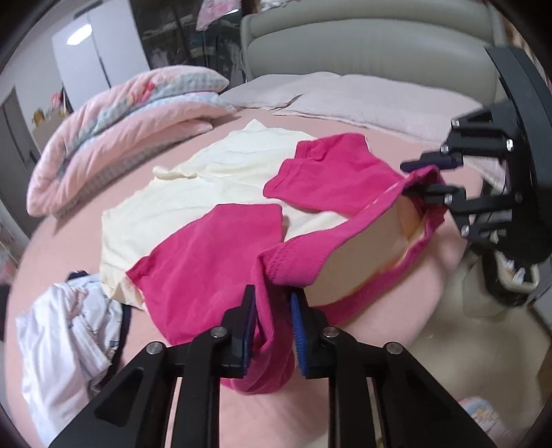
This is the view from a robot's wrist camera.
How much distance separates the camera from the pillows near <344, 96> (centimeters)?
54.8 cm, roughly.

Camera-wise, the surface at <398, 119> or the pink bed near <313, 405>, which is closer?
Pretty sure it's the pink bed near <313, 405>.

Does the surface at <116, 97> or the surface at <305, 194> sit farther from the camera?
Looks like the surface at <116, 97>.

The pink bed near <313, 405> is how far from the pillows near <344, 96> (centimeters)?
About 74.3 cm, straight-line.

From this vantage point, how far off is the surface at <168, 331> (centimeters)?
Roughly 17.3 cm from the viewpoint.

